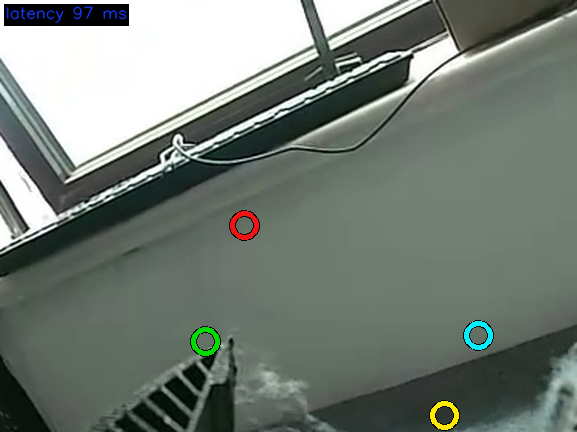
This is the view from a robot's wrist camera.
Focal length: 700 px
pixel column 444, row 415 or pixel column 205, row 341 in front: Pixel column 444, row 415.
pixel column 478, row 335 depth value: 65.3cm.
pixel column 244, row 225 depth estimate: 62.9cm.
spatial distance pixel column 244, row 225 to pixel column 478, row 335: 24.0cm.
